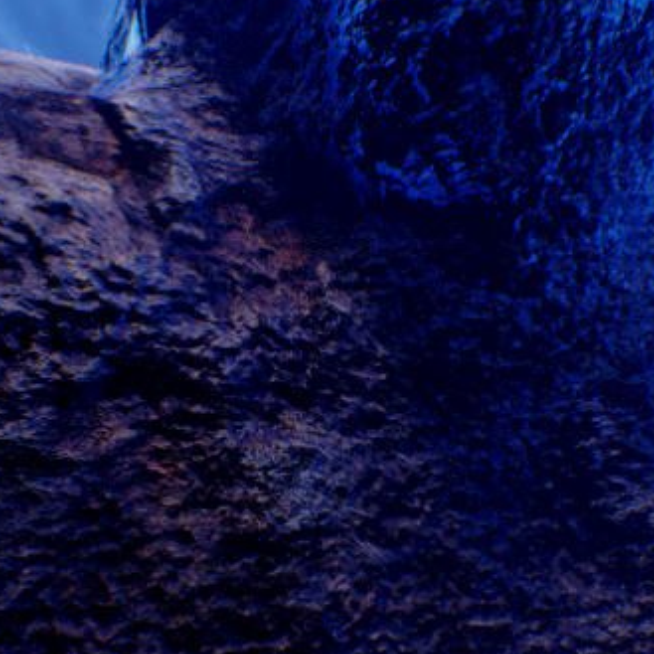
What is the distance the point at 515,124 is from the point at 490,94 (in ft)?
0.51

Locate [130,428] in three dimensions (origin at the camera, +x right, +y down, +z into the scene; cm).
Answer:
(-64, 34, 198)

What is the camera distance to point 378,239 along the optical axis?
2.58 m

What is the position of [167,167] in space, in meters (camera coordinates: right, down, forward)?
(-0.64, -0.61, 2.59)

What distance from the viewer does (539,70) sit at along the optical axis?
2.37 meters

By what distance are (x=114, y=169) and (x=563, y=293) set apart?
185cm

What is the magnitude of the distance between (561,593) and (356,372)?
1253mm

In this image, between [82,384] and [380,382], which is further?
[380,382]

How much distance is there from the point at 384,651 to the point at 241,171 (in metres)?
2.01

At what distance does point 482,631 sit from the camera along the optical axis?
7.88 feet

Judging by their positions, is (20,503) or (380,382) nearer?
(20,503)

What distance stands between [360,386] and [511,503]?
0.79 m

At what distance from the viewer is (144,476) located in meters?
1.96

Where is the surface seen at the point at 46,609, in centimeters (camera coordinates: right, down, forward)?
(-81, 82, 169)

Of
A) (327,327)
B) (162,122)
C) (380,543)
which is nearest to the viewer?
(380,543)

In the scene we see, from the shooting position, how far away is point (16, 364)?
1.84 m

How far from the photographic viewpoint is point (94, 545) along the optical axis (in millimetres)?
1825

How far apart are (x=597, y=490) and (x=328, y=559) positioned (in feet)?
3.99

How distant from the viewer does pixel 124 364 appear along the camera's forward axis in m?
2.06

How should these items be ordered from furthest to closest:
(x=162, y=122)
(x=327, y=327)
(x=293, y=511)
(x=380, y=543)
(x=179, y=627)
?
(x=162, y=122), (x=327, y=327), (x=380, y=543), (x=293, y=511), (x=179, y=627)

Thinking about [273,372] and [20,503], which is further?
[273,372]

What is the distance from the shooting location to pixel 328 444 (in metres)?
2.34

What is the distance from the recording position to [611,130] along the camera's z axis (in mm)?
2708
